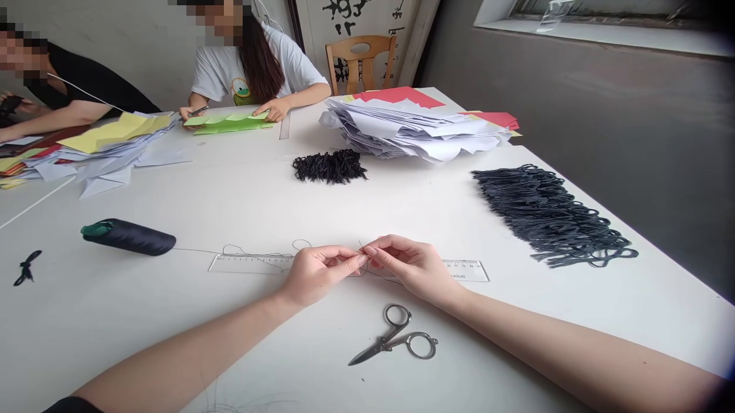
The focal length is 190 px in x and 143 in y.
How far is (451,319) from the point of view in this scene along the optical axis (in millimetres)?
248

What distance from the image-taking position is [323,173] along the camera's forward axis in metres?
0.410

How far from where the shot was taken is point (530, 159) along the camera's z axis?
0.488 meters

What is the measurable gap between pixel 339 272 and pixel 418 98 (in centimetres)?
82.4

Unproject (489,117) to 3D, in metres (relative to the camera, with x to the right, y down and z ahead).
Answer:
(0.360, -0.365, 0.657)

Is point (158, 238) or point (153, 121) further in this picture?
point (153, 121)

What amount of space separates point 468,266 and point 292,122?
2.497 feet

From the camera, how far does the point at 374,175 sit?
16.89 inches

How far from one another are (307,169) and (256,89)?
699 mm

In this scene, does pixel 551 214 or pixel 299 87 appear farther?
pixel 299 87

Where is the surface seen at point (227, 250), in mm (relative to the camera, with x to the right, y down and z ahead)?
(-247, 103, 284)

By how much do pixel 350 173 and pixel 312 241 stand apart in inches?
8.10

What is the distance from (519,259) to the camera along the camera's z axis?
1.055 ft

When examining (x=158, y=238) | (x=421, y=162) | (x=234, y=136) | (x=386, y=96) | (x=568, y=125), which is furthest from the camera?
(x=568, y=125)

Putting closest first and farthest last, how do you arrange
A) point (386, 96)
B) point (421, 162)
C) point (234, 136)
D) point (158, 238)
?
point (158, 238) → point (421, 162) → point (234, 136) → point (386, 96)

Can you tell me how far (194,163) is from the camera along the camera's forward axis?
1.511 ft

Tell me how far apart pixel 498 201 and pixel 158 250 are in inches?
24.37

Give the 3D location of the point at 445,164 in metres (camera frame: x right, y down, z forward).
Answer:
(0.167, -0.124, 0.460)

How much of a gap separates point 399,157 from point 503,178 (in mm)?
208

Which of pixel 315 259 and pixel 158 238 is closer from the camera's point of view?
pixel 315 259

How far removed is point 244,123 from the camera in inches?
25.18

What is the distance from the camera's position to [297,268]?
0.215m

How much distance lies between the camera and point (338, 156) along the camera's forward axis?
0.427 m
